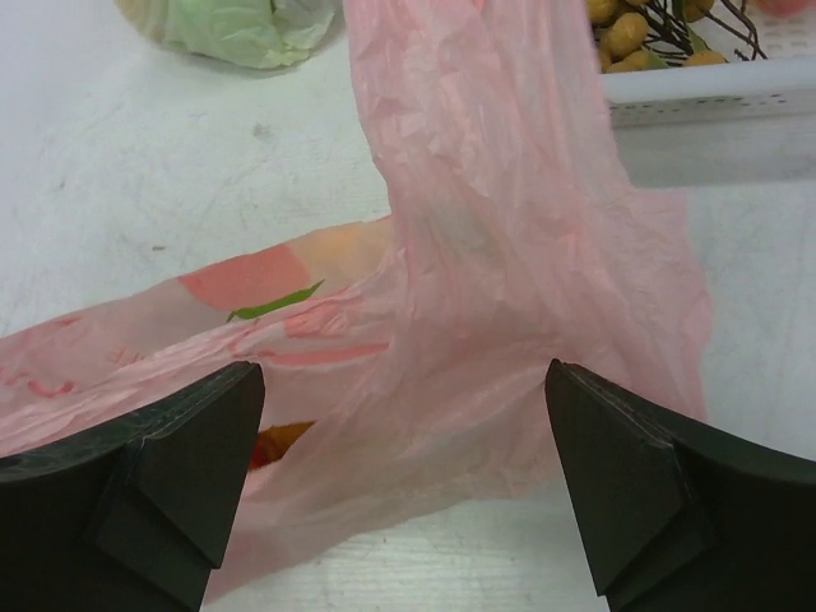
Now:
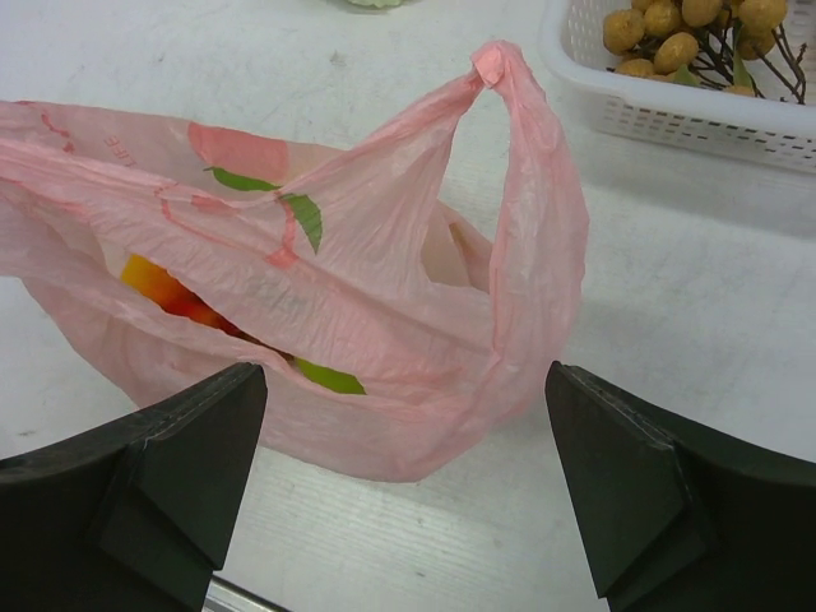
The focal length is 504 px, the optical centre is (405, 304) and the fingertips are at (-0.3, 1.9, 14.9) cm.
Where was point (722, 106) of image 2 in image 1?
[700, 81]
